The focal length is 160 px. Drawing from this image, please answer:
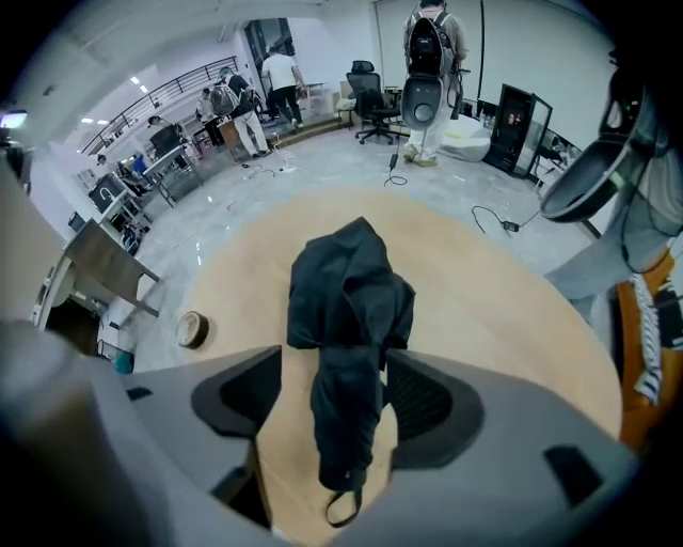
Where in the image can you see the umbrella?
[347, 319]

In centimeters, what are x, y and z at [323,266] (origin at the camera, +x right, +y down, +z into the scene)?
(-0.8, -0.8, 15.1)

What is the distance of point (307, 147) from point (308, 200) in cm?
246.1

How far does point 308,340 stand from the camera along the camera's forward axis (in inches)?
5.68

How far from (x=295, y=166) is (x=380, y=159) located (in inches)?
38.20

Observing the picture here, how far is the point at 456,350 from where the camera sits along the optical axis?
5.75 inches

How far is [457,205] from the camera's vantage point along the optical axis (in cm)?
94.3

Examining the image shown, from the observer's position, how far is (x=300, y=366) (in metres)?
0.168

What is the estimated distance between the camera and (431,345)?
15.6 centimetres

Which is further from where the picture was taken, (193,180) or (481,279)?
(193,180)

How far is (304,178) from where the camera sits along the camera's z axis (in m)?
1.417

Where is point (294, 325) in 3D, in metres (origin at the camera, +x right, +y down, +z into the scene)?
(-0.037, 0.049, 0.150)

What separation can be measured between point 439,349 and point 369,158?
1.937 metres

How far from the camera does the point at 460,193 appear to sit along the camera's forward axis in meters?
1.015

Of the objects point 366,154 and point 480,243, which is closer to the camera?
point 480,243

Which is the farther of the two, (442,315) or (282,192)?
(282,192)

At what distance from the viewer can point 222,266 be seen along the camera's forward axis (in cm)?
27.6

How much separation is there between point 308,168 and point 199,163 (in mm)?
2562
